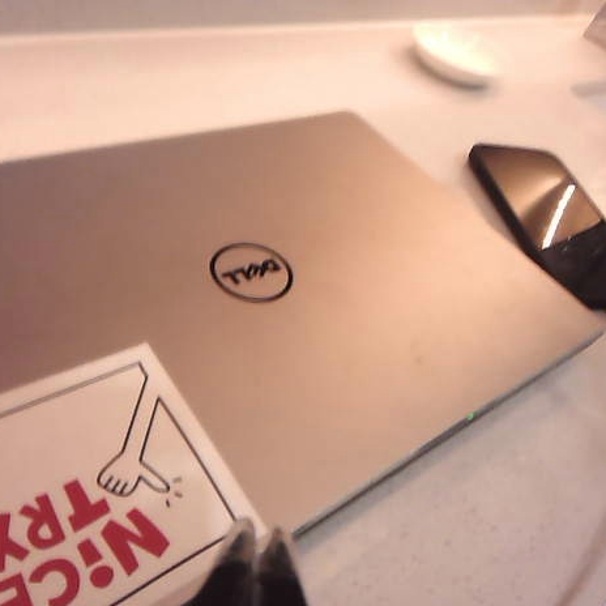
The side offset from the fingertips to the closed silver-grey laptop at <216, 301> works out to 3.8 centimeters to the left.
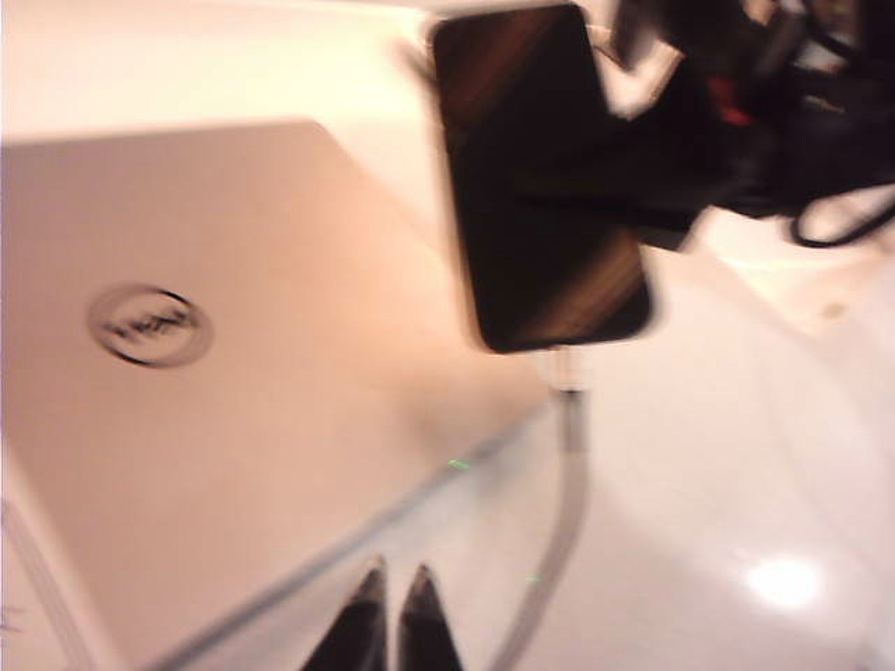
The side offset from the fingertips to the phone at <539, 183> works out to 4.0 centimeters to the right.
